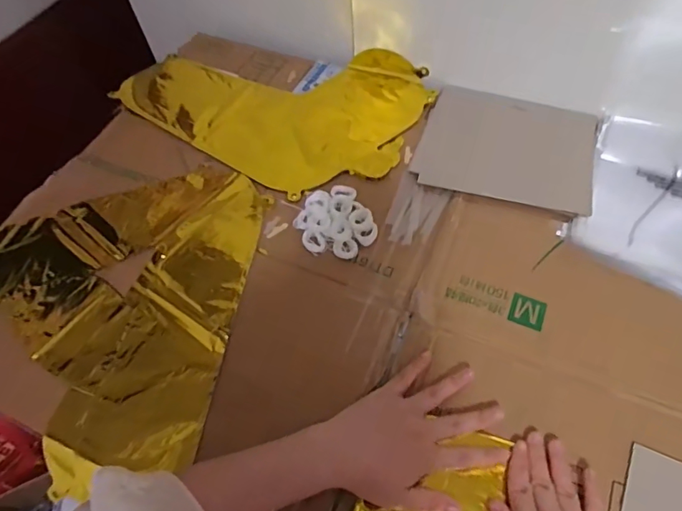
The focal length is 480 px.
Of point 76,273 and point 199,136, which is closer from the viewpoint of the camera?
point 76,273

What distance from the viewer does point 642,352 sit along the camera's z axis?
44.4cm

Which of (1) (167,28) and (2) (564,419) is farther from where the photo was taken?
(1) (167,28)

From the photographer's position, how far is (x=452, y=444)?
1.343 feet

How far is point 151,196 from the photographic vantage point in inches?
22.95

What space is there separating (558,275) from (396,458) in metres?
0.254

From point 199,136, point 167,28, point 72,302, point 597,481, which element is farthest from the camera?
point 167,28

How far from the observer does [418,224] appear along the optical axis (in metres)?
0.535

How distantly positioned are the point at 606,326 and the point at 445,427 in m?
0.188

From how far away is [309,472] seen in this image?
0.370 meters

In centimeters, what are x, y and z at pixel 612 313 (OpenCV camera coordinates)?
(26.3, 5.6, 46.5)

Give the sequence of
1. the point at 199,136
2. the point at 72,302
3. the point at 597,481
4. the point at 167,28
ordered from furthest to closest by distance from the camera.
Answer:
the point at 167,28 → the point at 199,136 → the point at 72,302 → the point at 597,481

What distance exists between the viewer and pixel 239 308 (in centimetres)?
49.5

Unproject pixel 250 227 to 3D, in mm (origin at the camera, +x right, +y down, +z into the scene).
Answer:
(-103, -32, 545)

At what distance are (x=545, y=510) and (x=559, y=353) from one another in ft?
0.467

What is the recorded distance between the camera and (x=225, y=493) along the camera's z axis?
1.196 feet

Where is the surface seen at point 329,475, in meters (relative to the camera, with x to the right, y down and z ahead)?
(-0.009, 0.170, 0.372)

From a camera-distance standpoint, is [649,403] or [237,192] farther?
[237,192]

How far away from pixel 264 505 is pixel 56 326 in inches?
11.66

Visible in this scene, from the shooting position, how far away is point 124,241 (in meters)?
0.541

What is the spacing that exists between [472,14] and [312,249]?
15.02 inches

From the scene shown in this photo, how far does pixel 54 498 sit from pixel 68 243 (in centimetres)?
26.3

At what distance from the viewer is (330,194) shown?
554 millimetres
